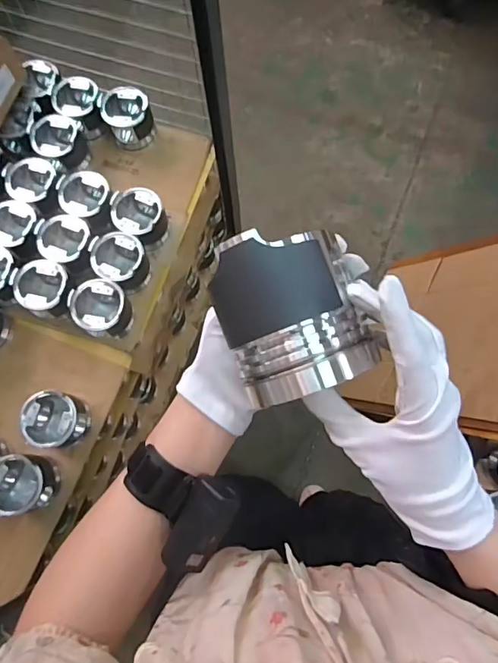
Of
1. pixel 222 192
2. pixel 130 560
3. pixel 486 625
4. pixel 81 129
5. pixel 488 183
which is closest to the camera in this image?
pixel 486 625

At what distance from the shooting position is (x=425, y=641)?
0.852 feet

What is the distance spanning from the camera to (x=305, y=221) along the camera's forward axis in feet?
5.506

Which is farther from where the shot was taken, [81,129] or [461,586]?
[81,129]

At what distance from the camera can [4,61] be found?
920mm

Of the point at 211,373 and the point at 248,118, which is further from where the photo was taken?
the point at 248,118

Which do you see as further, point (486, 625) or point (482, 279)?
point (482, 279)

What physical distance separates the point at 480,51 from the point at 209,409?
6.472 feet

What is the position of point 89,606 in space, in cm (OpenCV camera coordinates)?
(-11.5, 19.8, 34.1)

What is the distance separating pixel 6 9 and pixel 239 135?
3.065 feet

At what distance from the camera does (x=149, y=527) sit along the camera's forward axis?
14.76 inches

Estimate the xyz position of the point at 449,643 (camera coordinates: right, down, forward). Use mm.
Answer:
(107, 167, 253)

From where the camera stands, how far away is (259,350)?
31.9 centimetres

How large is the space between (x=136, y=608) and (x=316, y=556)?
15.3cm

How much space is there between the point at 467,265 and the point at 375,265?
1.310ft

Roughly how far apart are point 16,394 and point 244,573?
29.43 inches

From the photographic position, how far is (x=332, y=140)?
1.685m

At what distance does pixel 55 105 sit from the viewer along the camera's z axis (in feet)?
3.252

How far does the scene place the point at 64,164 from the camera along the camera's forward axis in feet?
3.254

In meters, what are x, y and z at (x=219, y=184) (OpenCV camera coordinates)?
(-0.075, -0.366, 1.181)

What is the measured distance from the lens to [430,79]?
1.719 m

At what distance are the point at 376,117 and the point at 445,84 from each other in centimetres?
27.3

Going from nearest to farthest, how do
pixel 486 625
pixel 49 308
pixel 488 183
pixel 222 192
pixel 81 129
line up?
pixel 486 625 → pixel 49 308 → pixel 81 129 → pixel 222 192 → pixel 488 183
